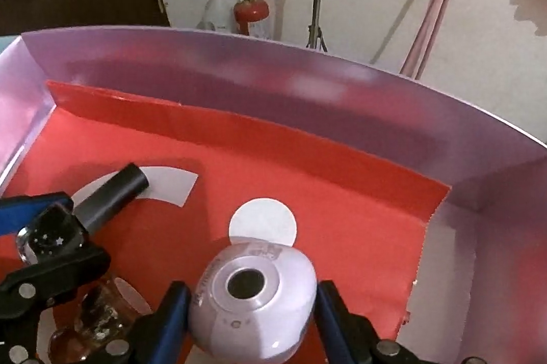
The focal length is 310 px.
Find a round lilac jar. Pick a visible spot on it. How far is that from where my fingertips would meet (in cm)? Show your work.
Where the fingertips would meet: at (253, 295), depth ≈ 12.9 cm
Round lilac jar: at (253, 304), depth ≈ 10.3 cm
Forward = object depth - fingertip depth = 10.3 - 12.9 = -2.6 cm
Right of the fingertips ≈ 0.0 cm
Down from the fingertips ≈ -0.4 cm
Total distance = √(forward² + right² + down²) = √((-2.6)² + 0.0² + (-0.4)²) = 2.6 cm
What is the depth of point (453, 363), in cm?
11.4
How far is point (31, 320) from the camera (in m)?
0.086
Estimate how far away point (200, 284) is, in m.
0.114
